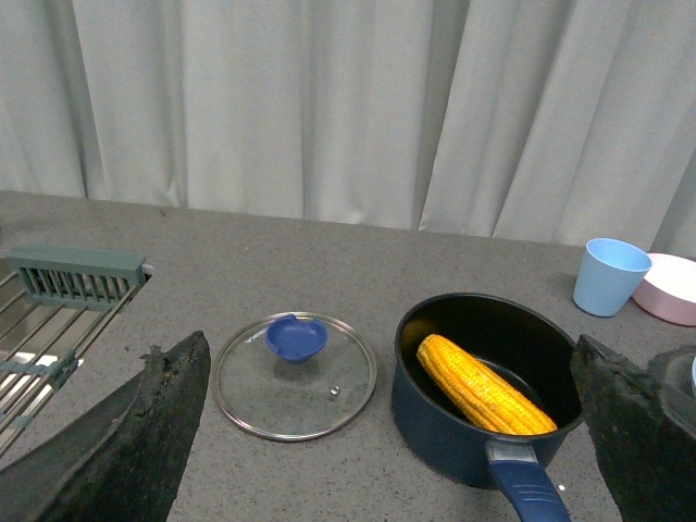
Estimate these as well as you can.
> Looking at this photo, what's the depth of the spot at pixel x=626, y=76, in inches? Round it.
23
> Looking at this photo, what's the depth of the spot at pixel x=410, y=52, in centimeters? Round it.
58
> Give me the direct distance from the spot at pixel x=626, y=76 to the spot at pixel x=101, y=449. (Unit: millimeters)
731
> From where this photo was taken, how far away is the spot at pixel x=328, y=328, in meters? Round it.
0.52
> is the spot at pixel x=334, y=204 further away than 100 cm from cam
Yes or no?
No
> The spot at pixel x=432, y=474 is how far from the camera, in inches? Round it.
15
